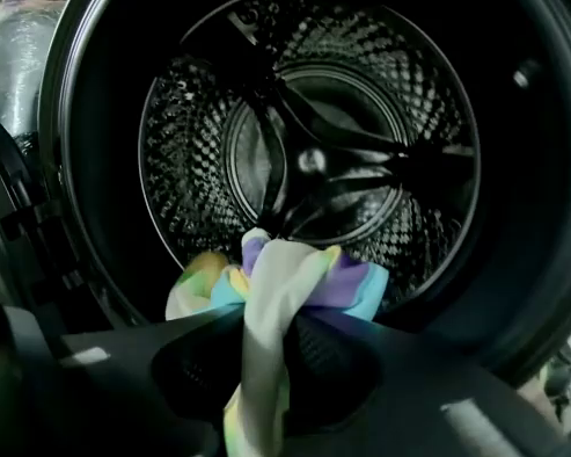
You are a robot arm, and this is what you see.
60 centimetres — is the spot at pixel (232, 93) closer than that to the camera? Reply YES or NO.
YES

At what distance from the camera does the spot at pixel (302, 230) appear? Round it. Use a full sentence.
The spot at pixel (302, 230) appears at a camera distance of 53 centimetres.

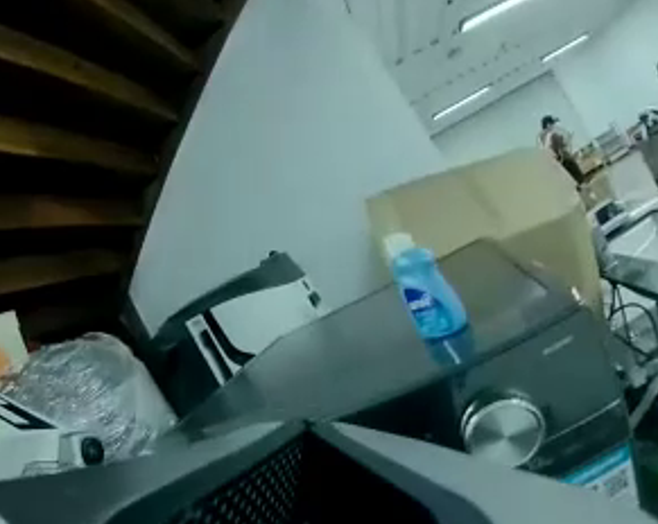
200 centimetres — is the spot at pixel (229, 21) closer than that to the camera? Reply YES or NO.
YES

At what distance from the camera does the spot at pixel (453, 30) appear? Round it. Use a full sentence.
The spot at pixel (453, 30) appears at a camera distance of 303 centimetres.

